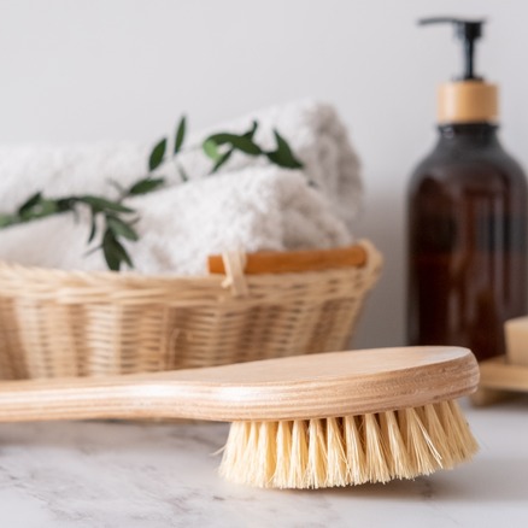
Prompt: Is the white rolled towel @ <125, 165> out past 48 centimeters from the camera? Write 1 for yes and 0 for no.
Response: 1

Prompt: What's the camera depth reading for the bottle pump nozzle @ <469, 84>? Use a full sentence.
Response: The range from the camera to the bottle pump nozzle @ <469, 84> is 85.8 centimeters.

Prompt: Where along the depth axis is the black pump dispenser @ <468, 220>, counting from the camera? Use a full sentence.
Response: The distance between the lens and the black pump dispenser @ <468, 220> is 86.0 centimeters.

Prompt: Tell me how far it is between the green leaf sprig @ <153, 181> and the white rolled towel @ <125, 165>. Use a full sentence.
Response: The 3D distance between the green leaf sprig @ <153, 181> and the white rolled towel @ <125, 165> comes to 3.7 centimeters.

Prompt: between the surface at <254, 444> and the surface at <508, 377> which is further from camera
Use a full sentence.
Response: Between the surface at <254, 444> and the surface at <508, 377>, the greater distance from the camera belongs to the surface at <508, 377>.

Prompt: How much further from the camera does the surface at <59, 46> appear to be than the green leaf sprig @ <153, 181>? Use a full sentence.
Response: The depth gap between the green leaf sprig @ <153, 181> and the farther surface at <59, 46> is 16.6 centimeters.

